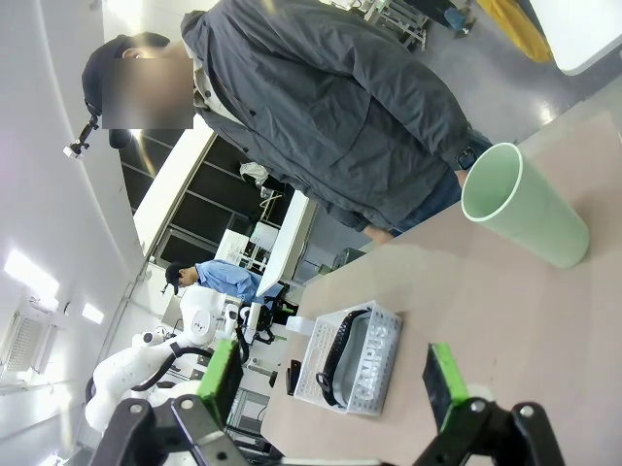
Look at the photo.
> please estimate depth for the pale green cup located at (x=525, y=203)
I need it in centimeters. Round it.
About 29 cm.
> please estimate depth for the spot at pixel (x=446, y=314)
I need it in centimeters. Round it.
About 59 cm.
> please estimate depth for the spot at pixel (x=550, y=235)
I need it in centimeters. Round it.
About 31 cm.
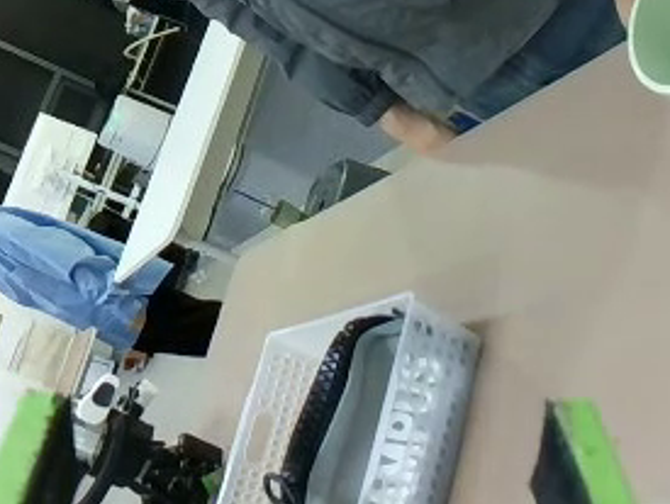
> please estimate depth for the spot at pixel (x=654, y=15)
I need it in centimeters. Round it.
About 38 cm.
> please estimate depth for the spot at pixel (x=512, y=254)
I need it in centimeters. Round it.
About 79 cm.
> please estimate depth for the spot at pixel (x=561, y=149)
I need it in centimeters. Round it.
About 75 cm.
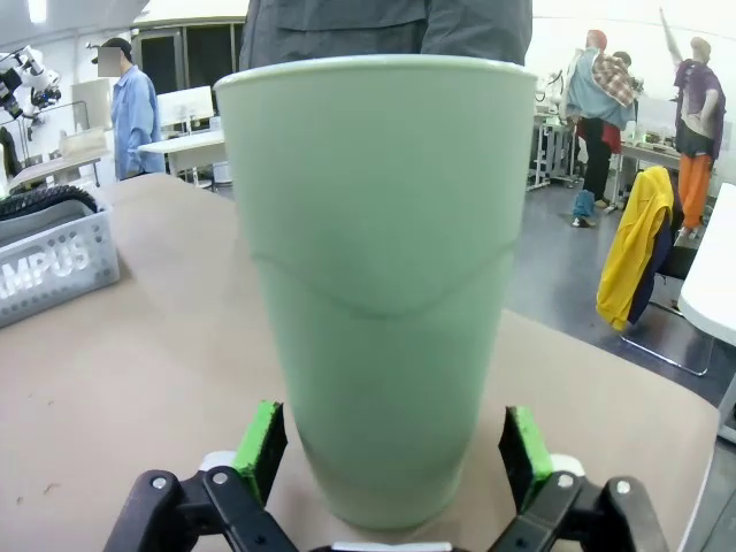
> please estimate depth for the spot at pixel (x=391, y=437)
I need it in centimeters. Round it.
About 11 cm.
> please estimate depth for the cup located at (x=378, y=286)
I need it in centimeters. Round it.
About 8 cm.
> please estimate depth for the spot at pixel (x=449, y=150)
I need it in centimeters. Round it.
About 7 cm.
